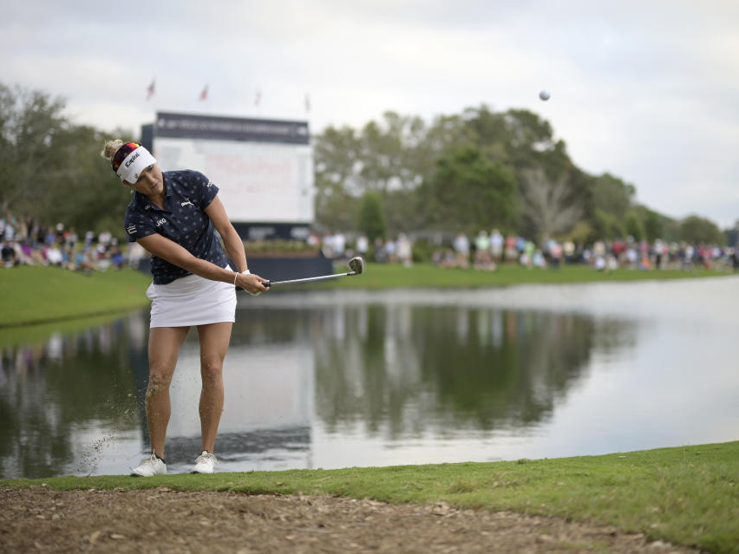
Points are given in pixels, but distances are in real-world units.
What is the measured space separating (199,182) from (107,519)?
251cm

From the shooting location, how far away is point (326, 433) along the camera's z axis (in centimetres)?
1035

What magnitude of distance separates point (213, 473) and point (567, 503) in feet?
9.47

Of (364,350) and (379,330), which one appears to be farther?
(379,330)

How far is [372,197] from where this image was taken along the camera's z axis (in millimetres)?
68506

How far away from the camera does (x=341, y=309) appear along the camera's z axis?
92.8 ft

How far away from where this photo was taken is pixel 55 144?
152ft

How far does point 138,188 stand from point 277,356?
10634 millimetres

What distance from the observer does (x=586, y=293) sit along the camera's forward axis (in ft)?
125

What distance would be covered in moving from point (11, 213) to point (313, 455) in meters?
38.8

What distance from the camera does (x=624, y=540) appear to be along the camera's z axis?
15.2 feet

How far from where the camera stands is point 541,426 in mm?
10920

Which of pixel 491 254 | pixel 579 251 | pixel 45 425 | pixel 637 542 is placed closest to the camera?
pixel 637 542

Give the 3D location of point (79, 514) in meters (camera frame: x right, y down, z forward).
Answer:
(-1.74, 1.42, 5.47)

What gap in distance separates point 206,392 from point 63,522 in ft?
5.72

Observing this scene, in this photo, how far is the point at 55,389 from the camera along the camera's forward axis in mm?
12830

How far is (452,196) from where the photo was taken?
75.1m

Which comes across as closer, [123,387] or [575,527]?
[575,527]

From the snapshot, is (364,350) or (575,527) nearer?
(575,527)

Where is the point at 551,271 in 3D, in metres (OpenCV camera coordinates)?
(10.76, -0.31, 54.37)

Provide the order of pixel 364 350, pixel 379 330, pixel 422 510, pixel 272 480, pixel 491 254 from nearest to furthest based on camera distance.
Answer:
1. pixel 422 510
2. pixel 272 480
3. pixel 364 350
4. pixel 379 330
5. pixel 491 254

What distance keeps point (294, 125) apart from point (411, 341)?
31592 millimetres

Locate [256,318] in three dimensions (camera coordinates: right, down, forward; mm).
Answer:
(-3052, 1123, 24673)
